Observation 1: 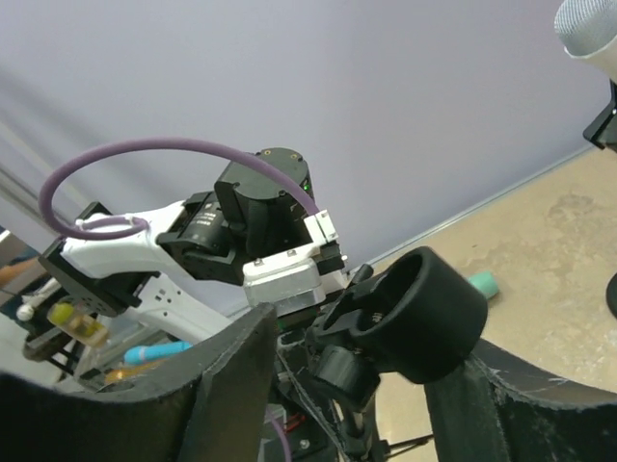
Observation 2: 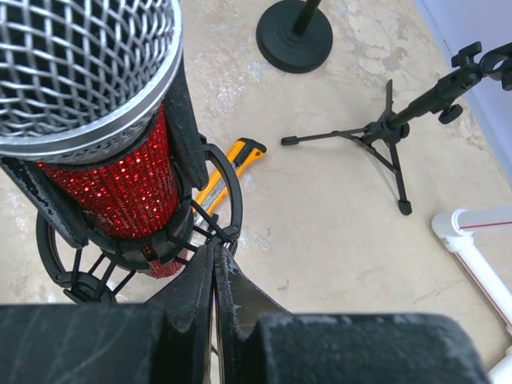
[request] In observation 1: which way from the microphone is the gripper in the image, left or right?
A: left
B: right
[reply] A
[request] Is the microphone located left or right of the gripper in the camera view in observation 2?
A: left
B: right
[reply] A
